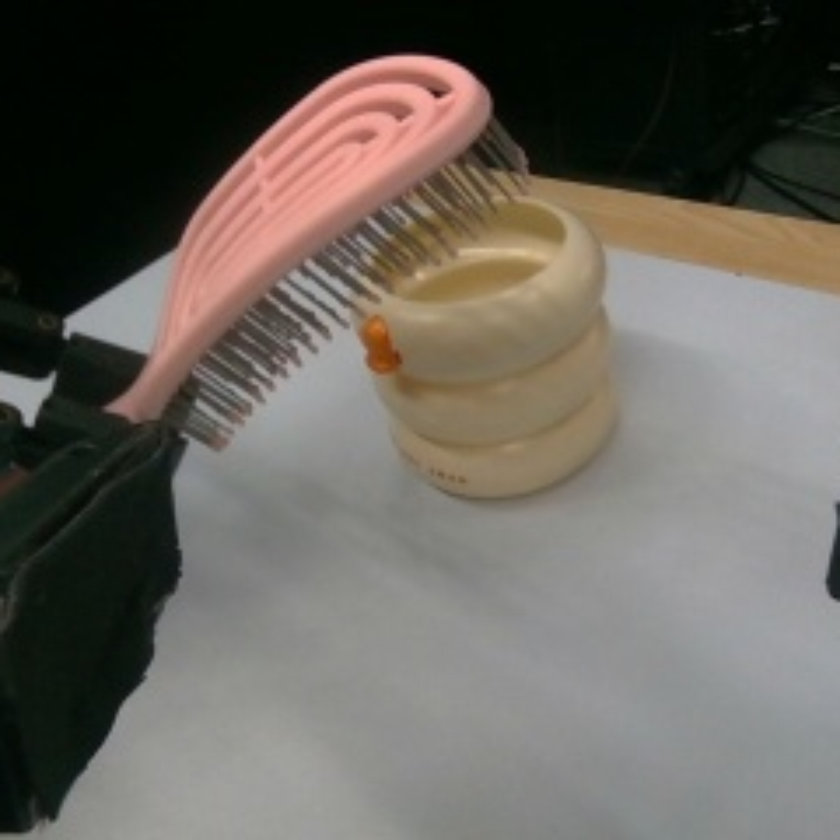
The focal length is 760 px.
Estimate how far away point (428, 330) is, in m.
0.271
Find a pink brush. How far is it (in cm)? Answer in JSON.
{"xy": [285, 253], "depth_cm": 16.5}
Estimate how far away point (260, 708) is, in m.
0.281
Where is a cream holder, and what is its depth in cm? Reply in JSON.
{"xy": [484, 334], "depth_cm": 26.6}
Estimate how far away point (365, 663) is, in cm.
28.4
